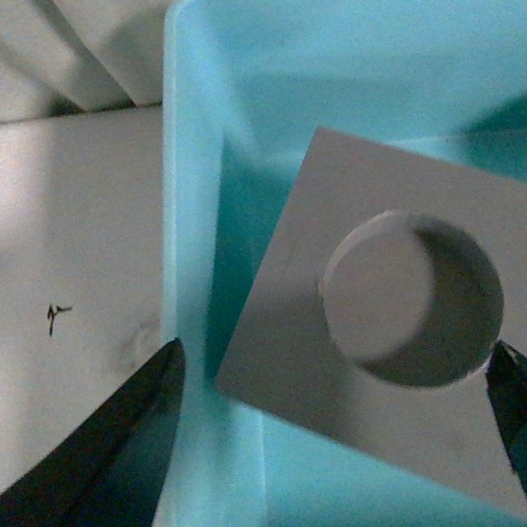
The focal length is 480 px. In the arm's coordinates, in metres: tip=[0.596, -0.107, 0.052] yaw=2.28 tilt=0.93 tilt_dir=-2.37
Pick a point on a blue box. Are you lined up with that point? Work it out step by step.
Blue box: at (516, 64)
Spot straight below the gripper: (321, 369)
Offset right in the picture ≈ 0.080 m
Offset up in the picture ≈ 0.122 m
Picture right, in the arm's axes = (cos(yaw), sin(yaw)) = (cos(2.28), sin(2.28)) = (-0.651, 0.759)
Picture up, in the arm's axes = (-sin(yaw), cos(yaw)) = (-0.759, -0.651)
Move = offset right * picture right + offset up * picture up = 0.080 * (-0.651, 0.759) + 0.122 * (-0.759, -0.651) = (-0.145, -0.019) m
Goal = tip + move = (0.596, -0.107) + (-0.145, -0.019) = (0.451, -0.126) m
Length of the move = sqrt((-0.145)^2 + (-0.019)^2) = 0.146 m
Lined up (within 0.02 m)? 0.146 >= 0.02, so no
